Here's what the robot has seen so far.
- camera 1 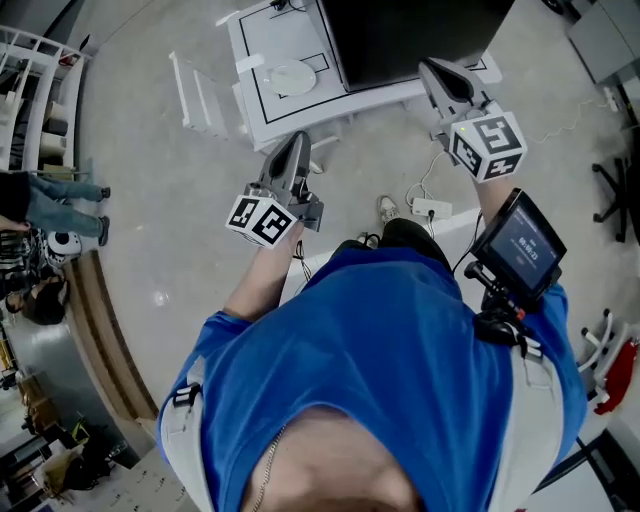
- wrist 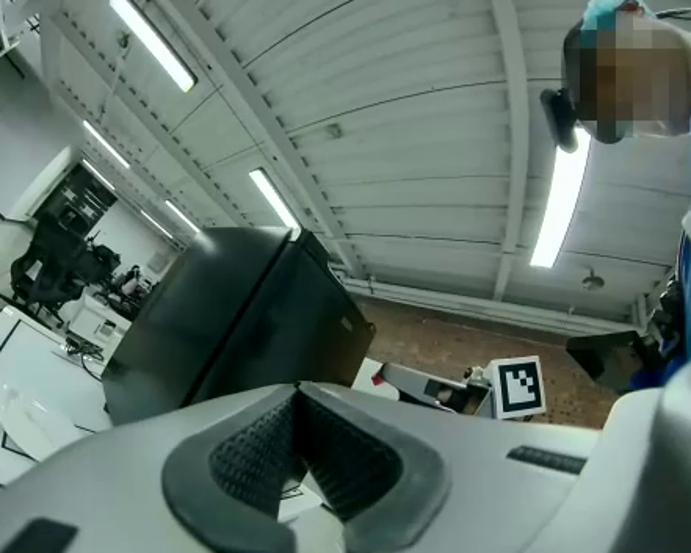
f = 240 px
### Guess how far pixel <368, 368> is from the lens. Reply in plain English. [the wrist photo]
About 2447 millimetres from the camera.

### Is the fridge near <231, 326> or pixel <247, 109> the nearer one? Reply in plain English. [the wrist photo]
The fridge near <231, 326>, it seems.

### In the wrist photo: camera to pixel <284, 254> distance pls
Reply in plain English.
Estimated at 353 millimetres.

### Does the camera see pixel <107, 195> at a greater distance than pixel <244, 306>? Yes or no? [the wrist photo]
yes

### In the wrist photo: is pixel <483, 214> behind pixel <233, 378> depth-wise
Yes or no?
yes

